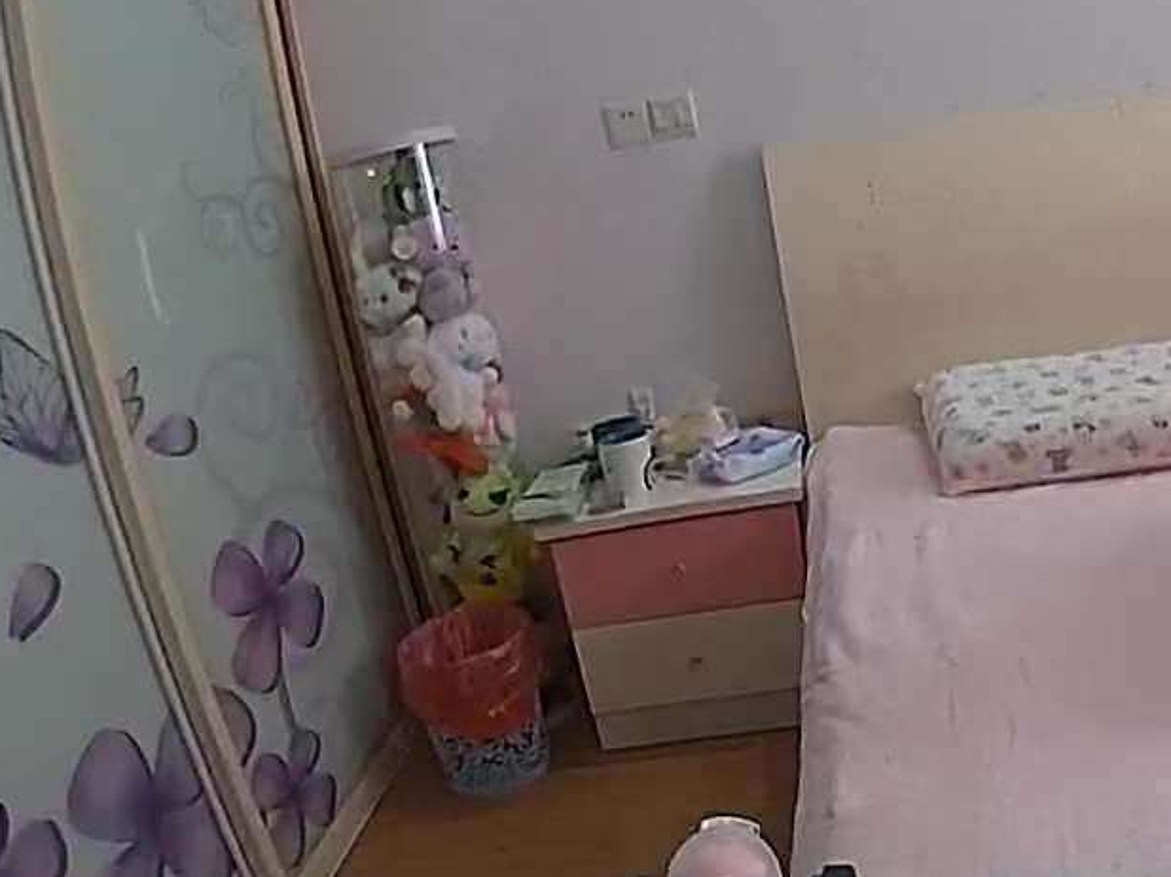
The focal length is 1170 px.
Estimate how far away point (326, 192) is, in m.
2.124
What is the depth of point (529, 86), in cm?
206.3
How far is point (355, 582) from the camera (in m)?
2.181
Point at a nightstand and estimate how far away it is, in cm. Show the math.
Position in the image: (677, 593)
Edge pixels: (665, 481), (708, 735)
Span in the image = √((708 − 665)² + (735 − 481)²) = 258 px
Real span ≈ 46.5 cm
Depth = focal length × real span ÷ span in the image = 1170 × 46.5 ÷ 258 = 210.9 cm
